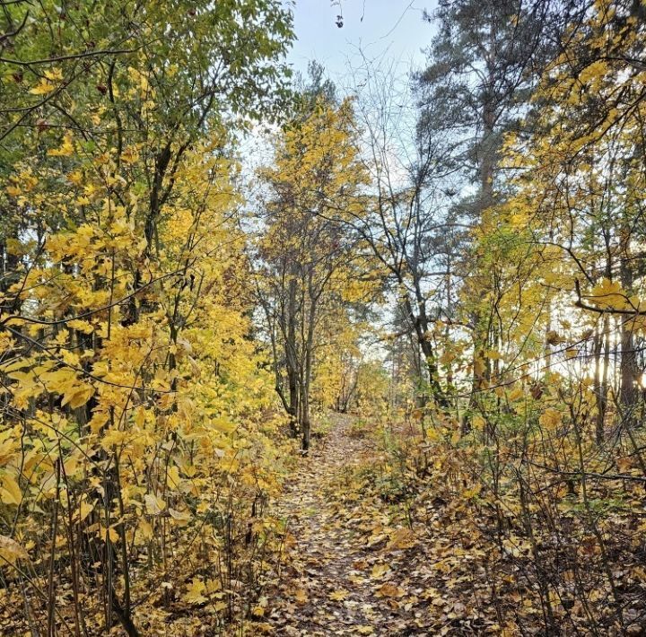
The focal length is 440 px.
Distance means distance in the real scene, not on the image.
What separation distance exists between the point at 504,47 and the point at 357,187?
629cm

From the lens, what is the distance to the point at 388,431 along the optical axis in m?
8.95

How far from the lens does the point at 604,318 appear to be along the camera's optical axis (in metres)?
2.61

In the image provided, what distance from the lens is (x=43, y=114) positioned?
147 inches

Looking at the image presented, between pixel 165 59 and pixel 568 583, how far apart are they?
19.3ft

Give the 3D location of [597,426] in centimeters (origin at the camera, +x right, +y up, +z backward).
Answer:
(277, -109, -444)

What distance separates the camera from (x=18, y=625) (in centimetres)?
329

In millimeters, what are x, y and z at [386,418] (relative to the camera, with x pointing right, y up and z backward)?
(1374, -2173, -9539)

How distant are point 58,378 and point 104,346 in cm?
65

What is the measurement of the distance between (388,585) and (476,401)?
2155 millimetres

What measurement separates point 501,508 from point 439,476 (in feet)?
6.57

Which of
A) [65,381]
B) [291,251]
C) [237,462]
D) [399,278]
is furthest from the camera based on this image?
[291,251]

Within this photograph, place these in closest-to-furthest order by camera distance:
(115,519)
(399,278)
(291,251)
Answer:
(115,519) → (399,278) → (291,251)

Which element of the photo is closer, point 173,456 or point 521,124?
point 173,456

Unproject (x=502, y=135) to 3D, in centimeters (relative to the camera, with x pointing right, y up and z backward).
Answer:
(224, 228, -546)

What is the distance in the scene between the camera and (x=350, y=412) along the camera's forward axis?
80.3 feet

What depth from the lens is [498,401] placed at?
4.21 meters

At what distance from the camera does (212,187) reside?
490 centimetres

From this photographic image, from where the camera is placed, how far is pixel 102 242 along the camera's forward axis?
2.64 metres

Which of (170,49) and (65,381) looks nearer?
(65,381)

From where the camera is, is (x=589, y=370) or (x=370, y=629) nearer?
(x=589, y=370)

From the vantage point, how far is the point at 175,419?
254 cm

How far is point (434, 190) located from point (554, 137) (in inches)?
176
